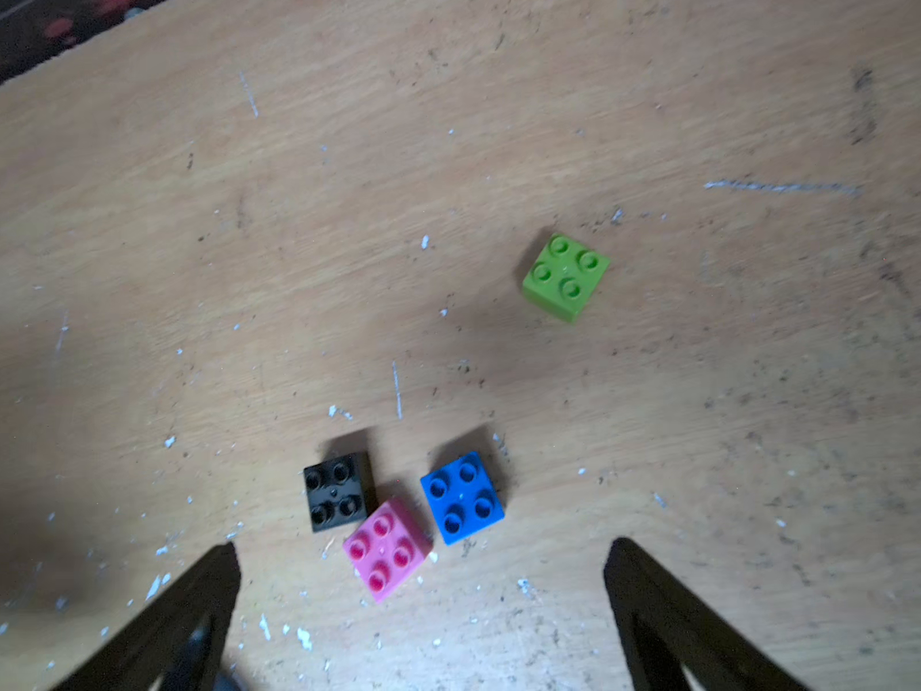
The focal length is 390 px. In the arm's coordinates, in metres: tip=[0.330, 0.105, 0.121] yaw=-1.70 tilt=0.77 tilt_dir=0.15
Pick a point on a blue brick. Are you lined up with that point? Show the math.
Blue brick: at (460, 495)
Spot straight below the gripper: (463, 512)
Offset right in the picture ≈ -0.002 m
Offset up in the picture ≈ 0.008 m
Picture right, in the arm's axes = (cos(yaw), sin(yaw)) = (cos(-1.70), sin(-1.70)) = (-0.129, -0.992)
Picture up, in the arm's axes = (-sin(yaw), cos(yaw)) = (0.992, -0.129)
Move = offset right * picture right + offset up * picture up = -0.002 * (-0.129, -0.992) + 0.008 * (0.992, -0.129) = (0.008, 0.001) m
New position = tip + move = (0.330, 0.105) + (0.008, 0.001) = (0.338, 0.106) m
Distance to move = sqrt(0.008^2 + 0.001^2) = 0.008 m
Lined up (within 0.02 m)? 0.008 < 0.02, so yes
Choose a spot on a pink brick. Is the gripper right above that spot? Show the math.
Pink brick: at (388, 548)
Spot straight below the gripper: (463, 512)
Offset right in the picture ≈ -0.038 m
Offset up in the picture ≈ -0.016 m
Picture right, in the arm's axes = (cos(yaw), sin(yaw)) = (cos(-1.70), sin(-1.70)) = (-0.129, -0.992)
Picture up, in the arm's axes = (-sin(yaw), cos(yaw)) = (0.992, -0.129)
Move = offset right * picture right + offset up * picture up = -0.038 * (-0.129, -0.992) + (-0.016) * (0.992, -0.129) = (-0.011, 0.040) m
New position = tip + move = (0.330, 0.105) + (-0.011, 0.040) = (0.319, 0.145) m
Distance to move = sqrt((-0.011)^2 + 0.040^2) = 0.041 m
Lined up (within 0.02 m)? 0.041 >= 0.02, so no
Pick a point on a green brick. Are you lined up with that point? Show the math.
Green brick: at (568, 269)
Spot straight below the gripper: (463, 512)
Offset right in the picture ≈ 0.056 m
Offset up in the picture ≈ 0.111 m
Picture right, in the arm's axes = (cos(yaw), sin(yaw)) = (cos(-1.70), sin(-1.70)) = (-0.129, -0.992)
Picture up, in the arm's axes = (-sin(yaw), cos(yaw)) = (0.992, -0.129)
Move = offset right * picture right + offset up * picture up = 0.056 * (-0.129, -0.992) + 0.111 * (0.992, -0.129) = (0.103, -0.070) m
New position = tip + move = (0.330, 0.105) + (0.103, -0.070) = (0.433, 0.035) m
Distance to move = sqrt(0.103^2 + (-0.070)^2) = 0.125 m
Lined up (within 0.02 m)? 0.125 >= 0.02, so no
